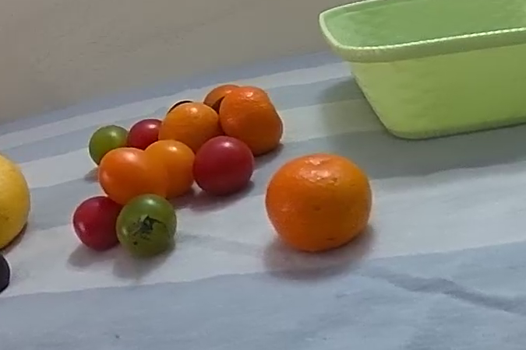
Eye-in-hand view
Q: Right or left: which direction should I push the light green basket located at (x=488, y=65) to close its gap with the photo's centre line? Answer in JSON.
A: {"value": "left"}
Q: The light green basket located at (x=488, y=65) gets reached by a sideways scan starting at the image centre if the scan goes which way, left or right? Answer in JSON.
A: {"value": "right"}
